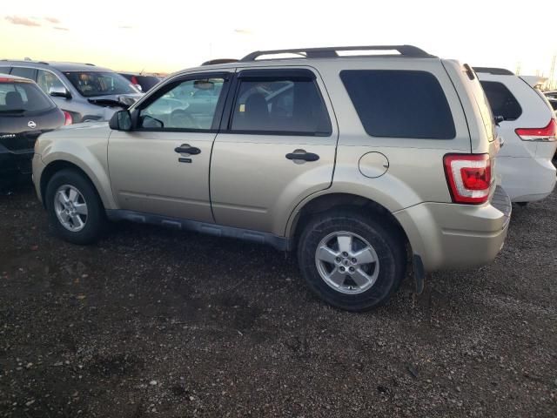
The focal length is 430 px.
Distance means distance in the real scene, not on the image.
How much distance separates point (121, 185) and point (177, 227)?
673 mm

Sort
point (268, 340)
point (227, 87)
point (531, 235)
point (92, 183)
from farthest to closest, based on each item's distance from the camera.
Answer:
point (531, 235) → point (92, 183) → point (227, 87) → point (268, 340)

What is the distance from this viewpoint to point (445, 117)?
2.84m

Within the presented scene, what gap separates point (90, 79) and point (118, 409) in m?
7.70

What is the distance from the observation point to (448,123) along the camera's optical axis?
111 inches

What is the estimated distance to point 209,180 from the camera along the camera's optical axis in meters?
3.55

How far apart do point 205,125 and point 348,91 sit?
1260 mm

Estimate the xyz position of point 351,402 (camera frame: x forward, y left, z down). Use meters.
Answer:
(2.40, -0.41, 1.09)

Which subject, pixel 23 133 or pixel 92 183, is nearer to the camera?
pixel 92 183

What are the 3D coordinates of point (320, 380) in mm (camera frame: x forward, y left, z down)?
(2576, -254, 1028)

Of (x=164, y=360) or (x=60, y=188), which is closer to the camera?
(x=164, y=360)

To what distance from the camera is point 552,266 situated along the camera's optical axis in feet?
13.8

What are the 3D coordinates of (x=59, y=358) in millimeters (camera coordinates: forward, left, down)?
(2713, 1385, 945)

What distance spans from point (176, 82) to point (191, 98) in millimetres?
194

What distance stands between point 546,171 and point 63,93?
7799 millimetres

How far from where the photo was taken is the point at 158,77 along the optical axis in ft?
62.5

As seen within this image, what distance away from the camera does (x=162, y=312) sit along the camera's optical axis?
3281 mm

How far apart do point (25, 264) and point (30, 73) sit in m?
5.95

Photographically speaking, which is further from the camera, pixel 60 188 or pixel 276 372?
pixel 60 188

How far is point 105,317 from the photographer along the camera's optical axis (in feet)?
10.5

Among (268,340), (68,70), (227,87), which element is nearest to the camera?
(268,340)

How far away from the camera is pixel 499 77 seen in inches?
206

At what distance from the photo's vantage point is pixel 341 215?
316cm
